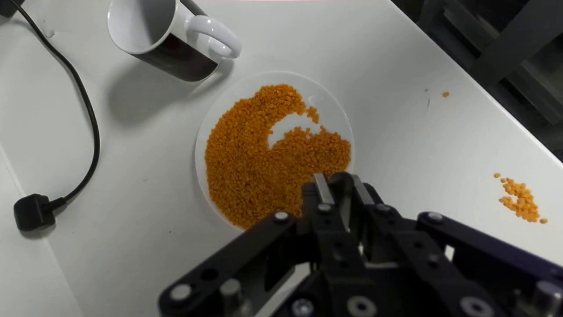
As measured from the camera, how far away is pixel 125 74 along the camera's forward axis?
429 mm

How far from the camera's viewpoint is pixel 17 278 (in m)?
0.415

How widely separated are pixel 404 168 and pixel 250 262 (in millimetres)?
260

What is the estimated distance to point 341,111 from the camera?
1.067 ft

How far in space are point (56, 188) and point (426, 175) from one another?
1.667ft

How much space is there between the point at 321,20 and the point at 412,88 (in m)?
0.129

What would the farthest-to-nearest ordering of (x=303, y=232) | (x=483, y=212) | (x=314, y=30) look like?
1. (x=314, y=30)
2. (x=483, y=212)
3. (x=303, y=232)

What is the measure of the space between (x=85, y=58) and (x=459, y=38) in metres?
1.081

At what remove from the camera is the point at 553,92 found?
2.510 ft

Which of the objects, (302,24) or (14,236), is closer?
(302,24)

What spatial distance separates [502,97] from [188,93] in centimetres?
103.1

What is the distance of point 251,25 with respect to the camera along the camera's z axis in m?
0.375

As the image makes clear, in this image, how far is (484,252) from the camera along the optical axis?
9.8cm

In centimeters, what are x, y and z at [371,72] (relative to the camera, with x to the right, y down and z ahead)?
(10.3, -9.3, 32.8)

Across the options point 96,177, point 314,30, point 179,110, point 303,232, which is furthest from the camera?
point 96,177

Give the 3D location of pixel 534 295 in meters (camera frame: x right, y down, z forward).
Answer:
(0.072, 0.038, 0.084)

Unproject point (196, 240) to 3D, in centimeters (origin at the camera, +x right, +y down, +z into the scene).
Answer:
(-10.2, 10.4, 38.0)

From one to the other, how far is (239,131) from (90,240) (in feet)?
0.908

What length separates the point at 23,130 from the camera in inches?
19.13

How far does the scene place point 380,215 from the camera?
12.1cm

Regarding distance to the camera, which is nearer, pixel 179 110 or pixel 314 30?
pixel 314 30

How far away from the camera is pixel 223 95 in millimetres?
364

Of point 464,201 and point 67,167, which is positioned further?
point 67,167
